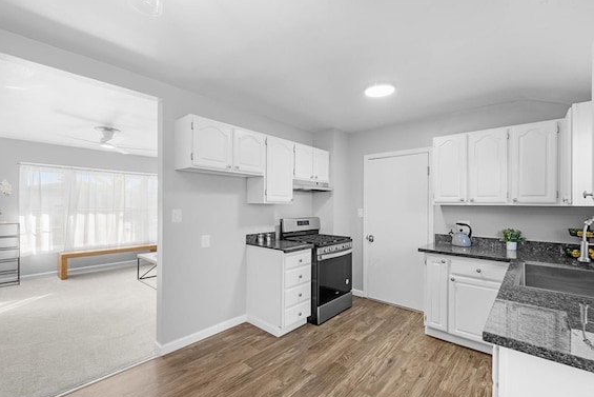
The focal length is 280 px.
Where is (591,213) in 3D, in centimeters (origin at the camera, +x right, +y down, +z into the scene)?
(274, 14, 257)

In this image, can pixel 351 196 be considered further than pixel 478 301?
Yes

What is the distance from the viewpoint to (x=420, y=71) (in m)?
2.35

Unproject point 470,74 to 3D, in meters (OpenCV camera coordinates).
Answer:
(1.48, -1.05, 2.38)

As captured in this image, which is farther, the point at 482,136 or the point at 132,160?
the point at 132,160

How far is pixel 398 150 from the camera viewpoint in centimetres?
382

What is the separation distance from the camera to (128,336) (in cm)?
293

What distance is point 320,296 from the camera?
3.22 m

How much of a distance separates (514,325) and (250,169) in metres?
2.49

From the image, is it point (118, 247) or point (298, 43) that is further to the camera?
point (118, 247)

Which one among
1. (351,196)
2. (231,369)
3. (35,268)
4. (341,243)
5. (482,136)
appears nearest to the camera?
(231,369)

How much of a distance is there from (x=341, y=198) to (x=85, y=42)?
10.8ft

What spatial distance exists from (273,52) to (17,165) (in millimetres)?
5581

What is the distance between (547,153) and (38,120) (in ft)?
19.8

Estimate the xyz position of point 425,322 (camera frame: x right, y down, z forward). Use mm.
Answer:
(1344, 1299, 2890)

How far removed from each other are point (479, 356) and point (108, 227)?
6.71 meters

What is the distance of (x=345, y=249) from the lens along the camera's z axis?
11.8ft

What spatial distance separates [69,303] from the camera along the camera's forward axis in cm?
387

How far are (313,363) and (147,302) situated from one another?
272 centimetres

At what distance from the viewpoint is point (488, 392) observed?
2009mm

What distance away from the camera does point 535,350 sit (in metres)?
0.86

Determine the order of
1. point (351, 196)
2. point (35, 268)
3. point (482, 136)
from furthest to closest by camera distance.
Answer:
point (35, 268) > point (351, 196) > point (482, 136)

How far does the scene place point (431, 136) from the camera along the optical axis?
3539 mm
